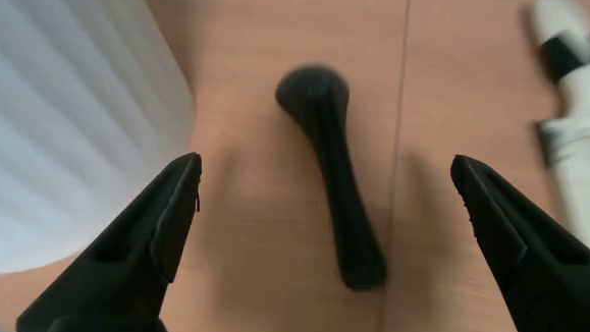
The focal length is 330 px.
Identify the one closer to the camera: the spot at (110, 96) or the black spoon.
The spot at (110, 96)
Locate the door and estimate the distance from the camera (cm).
I don't see the door anywhere in the frame.
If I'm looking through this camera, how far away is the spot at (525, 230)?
Around 8.4 cm
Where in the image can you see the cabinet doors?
I'd need a view that shows the cabinet doors, and this one doesn't.
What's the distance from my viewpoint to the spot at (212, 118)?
Around 20.2 cm
